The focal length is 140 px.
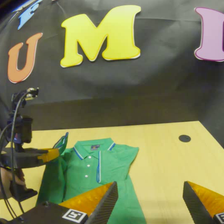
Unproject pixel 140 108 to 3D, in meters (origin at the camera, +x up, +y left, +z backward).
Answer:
(0.018, -0.125, -0.579)

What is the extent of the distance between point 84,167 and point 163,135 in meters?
0.354

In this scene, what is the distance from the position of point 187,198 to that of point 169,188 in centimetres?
24.8

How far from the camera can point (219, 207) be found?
0.050 meters

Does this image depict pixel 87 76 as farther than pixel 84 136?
No

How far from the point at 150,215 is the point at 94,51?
0.632m

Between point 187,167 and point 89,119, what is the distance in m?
0.483

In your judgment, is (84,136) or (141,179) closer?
(141,179)

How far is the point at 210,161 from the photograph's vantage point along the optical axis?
33.2 cm

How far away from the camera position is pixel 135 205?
9.99 inches

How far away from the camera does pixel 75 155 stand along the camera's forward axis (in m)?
0.483

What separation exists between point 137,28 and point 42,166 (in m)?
0.688

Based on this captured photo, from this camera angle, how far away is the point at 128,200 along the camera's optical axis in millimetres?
273

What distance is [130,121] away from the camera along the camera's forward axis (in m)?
0.630

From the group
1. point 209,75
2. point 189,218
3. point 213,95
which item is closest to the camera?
point 189,218

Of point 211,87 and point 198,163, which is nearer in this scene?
point 198,163

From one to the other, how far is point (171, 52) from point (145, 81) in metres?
0.167

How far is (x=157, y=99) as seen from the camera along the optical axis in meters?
0.544

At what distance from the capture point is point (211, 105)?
19.94 inches

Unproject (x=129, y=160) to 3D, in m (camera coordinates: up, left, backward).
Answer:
(-0.180, -0.052, -0.410)

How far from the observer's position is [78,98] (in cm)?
58.0

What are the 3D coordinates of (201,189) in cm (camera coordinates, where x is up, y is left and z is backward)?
(-8.5, -8.2, -8.6)

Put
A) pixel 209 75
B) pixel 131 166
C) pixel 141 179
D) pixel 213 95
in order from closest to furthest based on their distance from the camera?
pixel 141 179 → pixel 131 166 → pixel 209 75 → pixel 213 95
